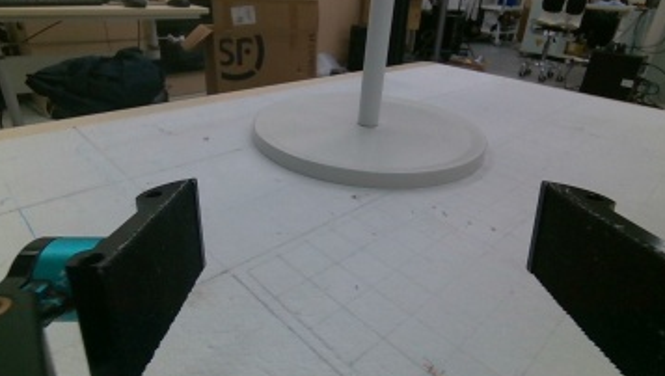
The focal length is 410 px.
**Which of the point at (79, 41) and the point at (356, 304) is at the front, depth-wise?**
The point at (356, 304)

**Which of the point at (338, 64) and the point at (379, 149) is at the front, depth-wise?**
The point at (379, 149)

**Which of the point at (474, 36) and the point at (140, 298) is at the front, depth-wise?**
The point at (140, 298)

